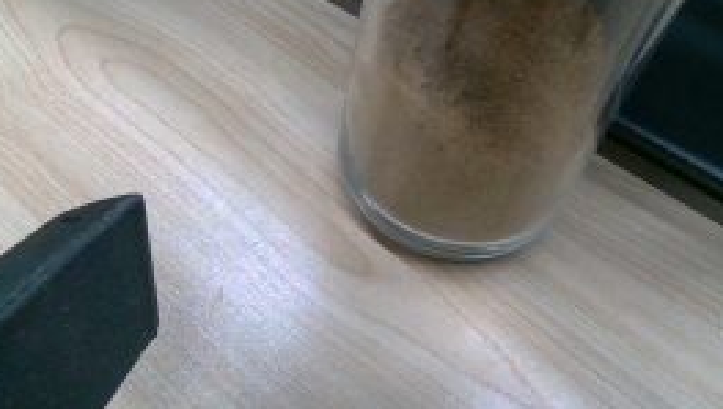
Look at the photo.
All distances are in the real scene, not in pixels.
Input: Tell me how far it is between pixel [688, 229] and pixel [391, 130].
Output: 8.4 centimeters
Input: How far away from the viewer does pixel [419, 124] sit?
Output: 9.9 centimeters
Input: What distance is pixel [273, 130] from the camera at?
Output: 14.0 centimeters
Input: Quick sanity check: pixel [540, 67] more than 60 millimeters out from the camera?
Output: Yes
